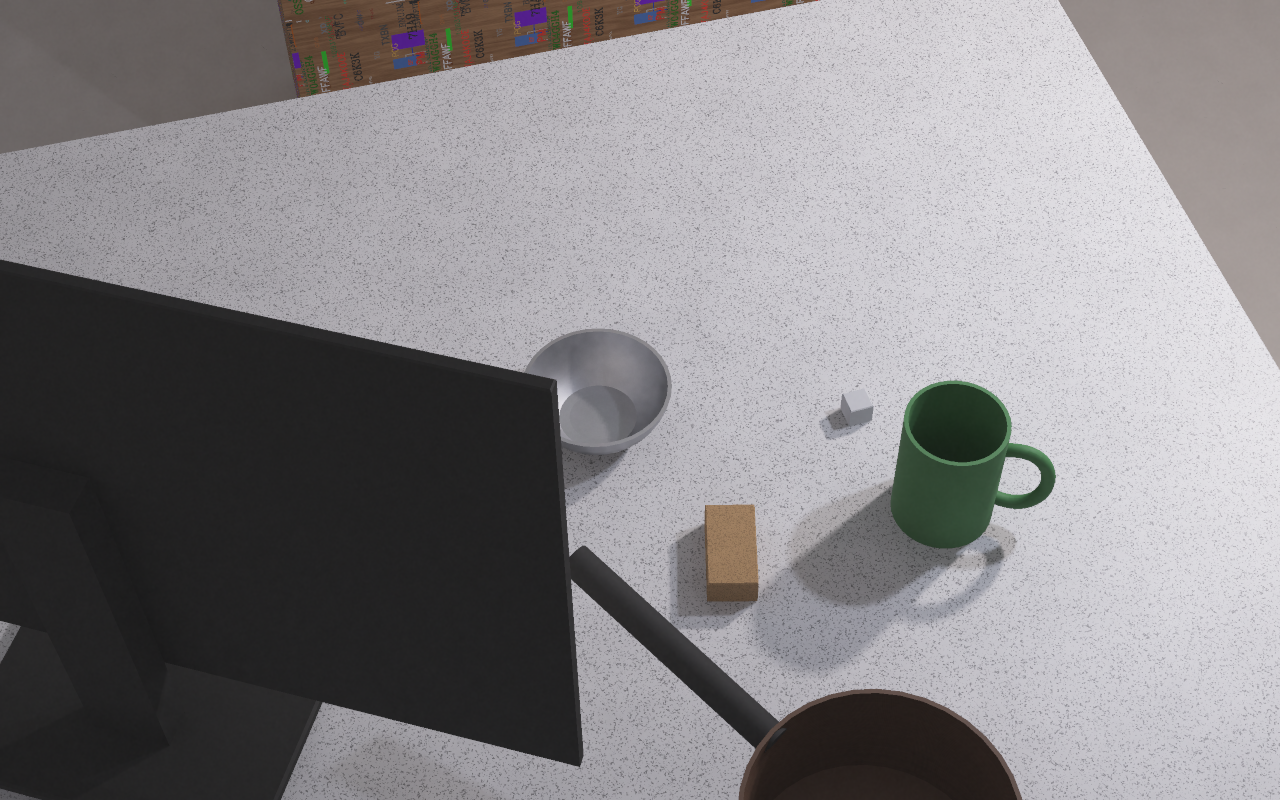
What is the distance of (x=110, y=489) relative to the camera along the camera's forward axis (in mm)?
1078

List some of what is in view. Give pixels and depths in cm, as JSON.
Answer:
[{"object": "bowl", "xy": [604, 388], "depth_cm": 145.5}, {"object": "mug", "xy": [951, 489], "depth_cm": 131.3}]

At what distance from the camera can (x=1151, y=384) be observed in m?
1.458

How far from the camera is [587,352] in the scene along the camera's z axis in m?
1.452

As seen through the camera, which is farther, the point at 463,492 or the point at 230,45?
the point at 230,45

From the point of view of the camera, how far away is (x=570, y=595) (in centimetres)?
104.0

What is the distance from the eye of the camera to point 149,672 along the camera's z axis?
1212 mm

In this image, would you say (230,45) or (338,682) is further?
(230,45)

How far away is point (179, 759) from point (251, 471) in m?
0.328

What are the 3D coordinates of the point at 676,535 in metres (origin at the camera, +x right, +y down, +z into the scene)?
(0.026, 0.097, 1.379)

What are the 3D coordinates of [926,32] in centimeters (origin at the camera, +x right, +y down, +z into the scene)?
(25.2, -32.3, 169.9)

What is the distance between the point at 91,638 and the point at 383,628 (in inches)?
7.62

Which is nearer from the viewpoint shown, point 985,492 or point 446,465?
point 446,465

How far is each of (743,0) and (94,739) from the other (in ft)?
5.022

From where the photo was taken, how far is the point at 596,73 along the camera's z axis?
1672 mm

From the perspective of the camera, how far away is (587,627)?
4.375 ft

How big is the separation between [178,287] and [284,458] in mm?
569

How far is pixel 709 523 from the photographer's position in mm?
1357
